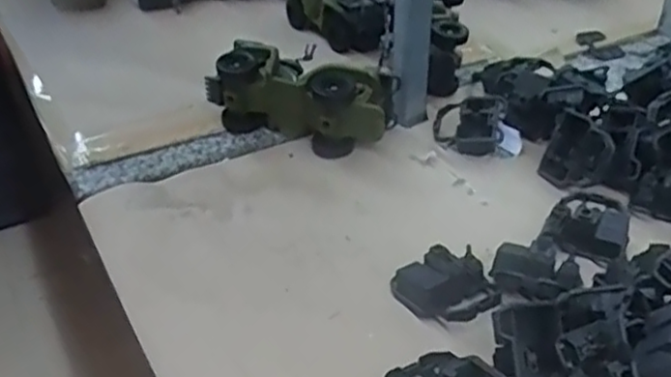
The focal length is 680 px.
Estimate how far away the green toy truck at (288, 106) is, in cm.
74.5
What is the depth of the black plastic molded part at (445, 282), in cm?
52.1
